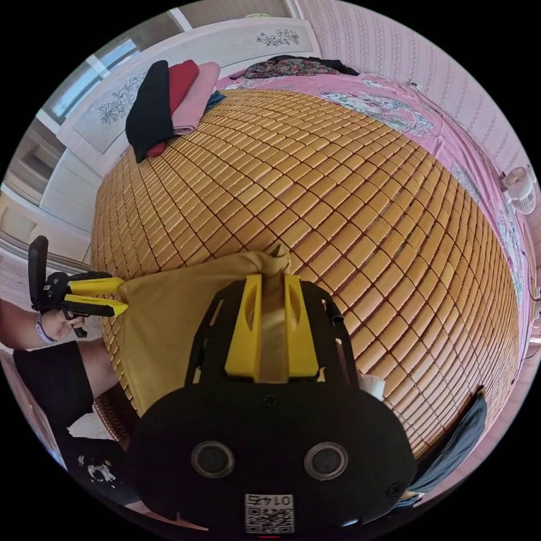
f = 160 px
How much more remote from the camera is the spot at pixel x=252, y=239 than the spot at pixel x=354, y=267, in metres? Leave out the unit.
0.026
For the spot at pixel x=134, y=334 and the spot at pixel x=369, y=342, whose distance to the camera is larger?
spot at pixel x=134, y=334
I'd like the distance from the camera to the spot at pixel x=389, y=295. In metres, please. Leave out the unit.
0.134
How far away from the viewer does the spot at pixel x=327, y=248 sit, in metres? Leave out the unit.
0.156
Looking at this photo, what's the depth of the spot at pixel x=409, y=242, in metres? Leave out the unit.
0.137
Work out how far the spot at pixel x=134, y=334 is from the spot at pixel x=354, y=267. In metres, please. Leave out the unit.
0.308
